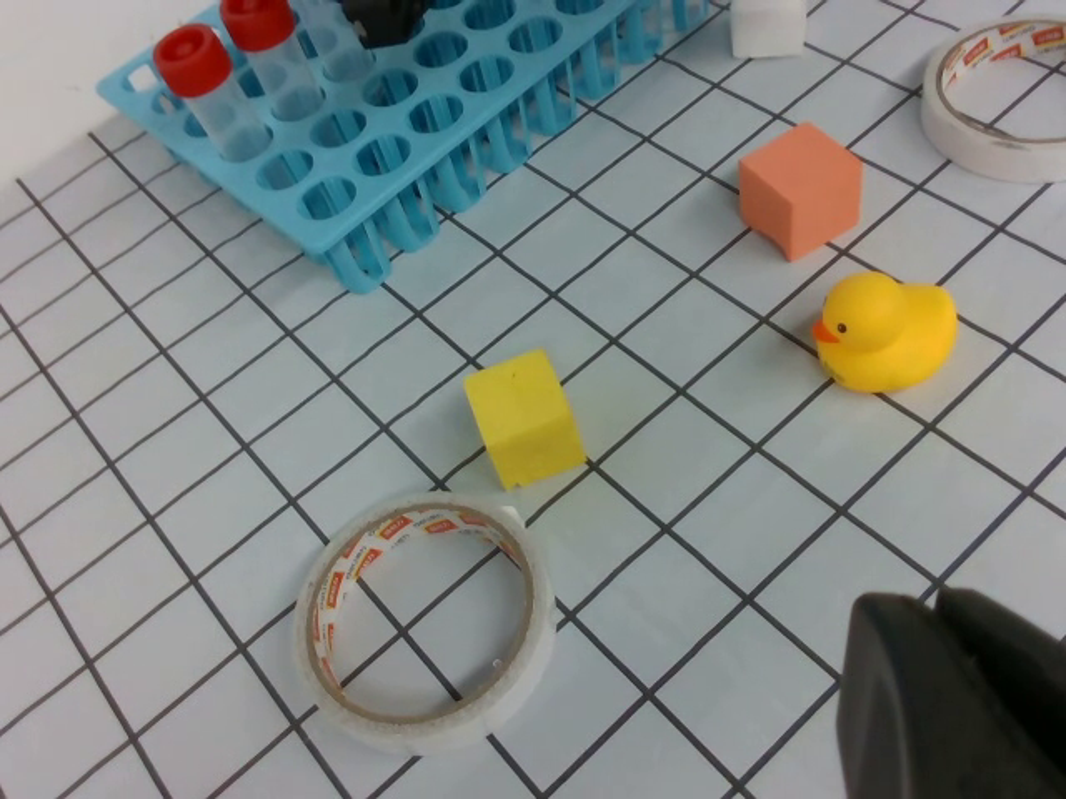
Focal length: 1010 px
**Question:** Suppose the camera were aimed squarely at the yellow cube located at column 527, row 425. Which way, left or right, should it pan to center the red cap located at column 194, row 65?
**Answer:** left

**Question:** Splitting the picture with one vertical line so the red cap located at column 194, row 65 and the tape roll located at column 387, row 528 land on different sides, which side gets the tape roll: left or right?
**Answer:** right

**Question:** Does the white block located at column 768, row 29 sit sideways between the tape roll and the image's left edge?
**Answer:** no

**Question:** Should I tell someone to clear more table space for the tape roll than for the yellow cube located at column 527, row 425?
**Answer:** yes

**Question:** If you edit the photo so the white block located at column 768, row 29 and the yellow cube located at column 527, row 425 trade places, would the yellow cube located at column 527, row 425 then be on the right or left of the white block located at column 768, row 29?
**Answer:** right

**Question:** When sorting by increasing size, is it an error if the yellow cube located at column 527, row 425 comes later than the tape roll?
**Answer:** yes

